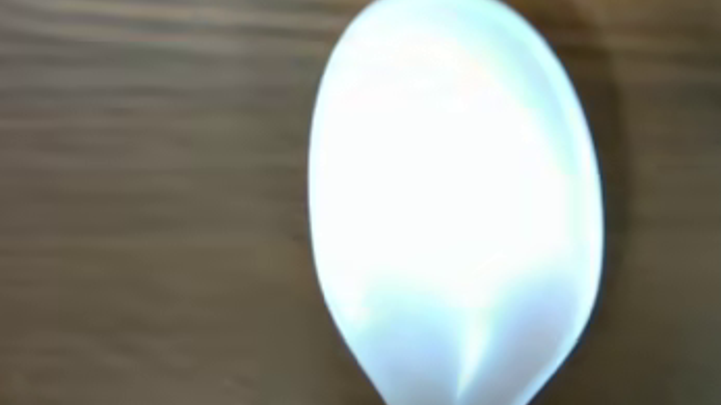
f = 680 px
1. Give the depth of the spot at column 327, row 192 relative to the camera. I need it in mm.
76 mm.
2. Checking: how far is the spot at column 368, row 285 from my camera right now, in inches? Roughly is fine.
I'd say 3 in.
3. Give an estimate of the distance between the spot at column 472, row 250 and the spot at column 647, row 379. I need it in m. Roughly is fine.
Close to 0.04 m.
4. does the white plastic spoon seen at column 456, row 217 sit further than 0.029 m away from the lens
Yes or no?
Yes
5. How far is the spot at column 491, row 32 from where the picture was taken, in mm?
Somewhere near 66 mm.
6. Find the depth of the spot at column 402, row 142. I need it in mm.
Somewhere near 71 mm.
